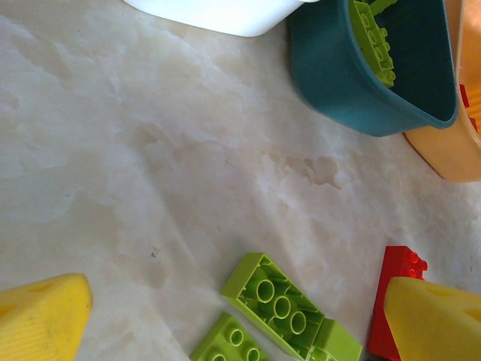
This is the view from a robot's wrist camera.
For someone behind the camera facing the same way, is the red lego at pixel (401, 262) on their right-hand side?
=> yes
To grab the red lego at pixel (401, 262) from the side while staying clear of the lime green brick at pixel (258, 289), approach from its right or left side, camera's view?
=> right
